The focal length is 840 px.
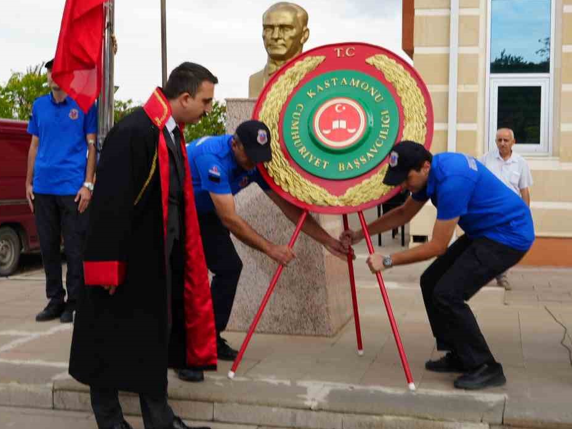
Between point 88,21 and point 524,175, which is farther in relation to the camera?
point 524,175

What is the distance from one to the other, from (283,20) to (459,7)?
5.58 metres

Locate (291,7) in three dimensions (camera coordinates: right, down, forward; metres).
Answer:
(0.04, -1.56, 6.28)

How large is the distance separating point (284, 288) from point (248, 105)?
4.47 ft

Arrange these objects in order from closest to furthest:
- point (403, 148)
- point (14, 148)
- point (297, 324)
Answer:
point (403, 148) < point (297, 324) < point (14, 148)

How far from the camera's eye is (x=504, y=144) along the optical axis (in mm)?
8487

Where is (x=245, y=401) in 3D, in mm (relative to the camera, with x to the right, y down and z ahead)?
(-209, 967, 4387)

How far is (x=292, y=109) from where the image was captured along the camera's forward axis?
192 inches

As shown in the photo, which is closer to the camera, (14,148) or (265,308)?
(265,308)

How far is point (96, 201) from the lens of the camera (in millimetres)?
3845

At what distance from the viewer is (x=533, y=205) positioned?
425 inches

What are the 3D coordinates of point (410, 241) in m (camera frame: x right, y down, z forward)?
(1.77, 0.38, 11.87)

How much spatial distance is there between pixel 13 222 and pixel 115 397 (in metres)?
6.95

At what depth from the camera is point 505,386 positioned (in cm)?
454

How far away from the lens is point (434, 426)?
4.11 metres

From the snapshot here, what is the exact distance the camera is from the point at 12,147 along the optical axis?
10.5 metres

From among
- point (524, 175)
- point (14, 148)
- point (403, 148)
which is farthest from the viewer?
point (14, 148)

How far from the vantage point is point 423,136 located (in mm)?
4672

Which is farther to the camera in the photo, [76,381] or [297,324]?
[297,324]

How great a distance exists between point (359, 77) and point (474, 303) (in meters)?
3.40

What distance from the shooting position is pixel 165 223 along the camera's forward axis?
3992mm

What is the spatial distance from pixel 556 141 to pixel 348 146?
6963mm

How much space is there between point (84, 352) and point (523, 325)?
3.73 metres
